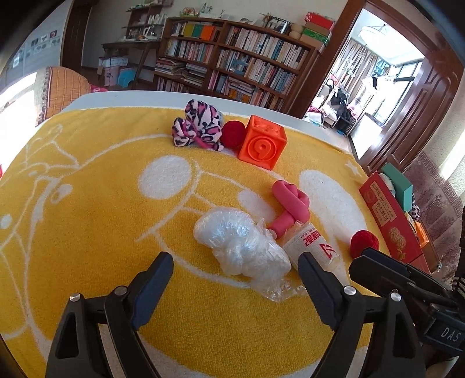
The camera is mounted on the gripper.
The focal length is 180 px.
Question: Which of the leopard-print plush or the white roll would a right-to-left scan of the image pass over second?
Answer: The leopard-print plush.

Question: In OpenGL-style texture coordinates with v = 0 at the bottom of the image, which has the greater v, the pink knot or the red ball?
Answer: The red ball.

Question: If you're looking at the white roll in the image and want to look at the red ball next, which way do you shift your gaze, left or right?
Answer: Left.

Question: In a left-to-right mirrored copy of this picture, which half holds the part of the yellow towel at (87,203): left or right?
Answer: Right.

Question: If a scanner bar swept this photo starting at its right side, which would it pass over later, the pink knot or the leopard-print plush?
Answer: The leopard-print plush.

